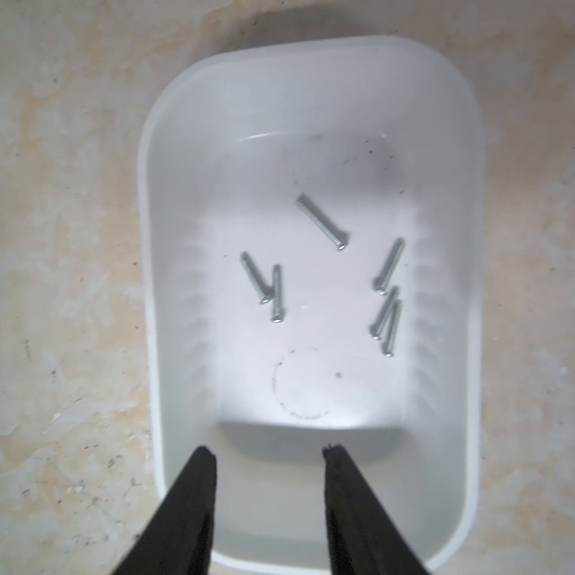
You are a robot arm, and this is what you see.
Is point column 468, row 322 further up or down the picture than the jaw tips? Up.
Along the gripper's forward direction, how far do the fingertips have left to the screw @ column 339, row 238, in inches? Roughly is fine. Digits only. 5
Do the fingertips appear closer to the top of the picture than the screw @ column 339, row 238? No.
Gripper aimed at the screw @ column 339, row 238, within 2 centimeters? No.
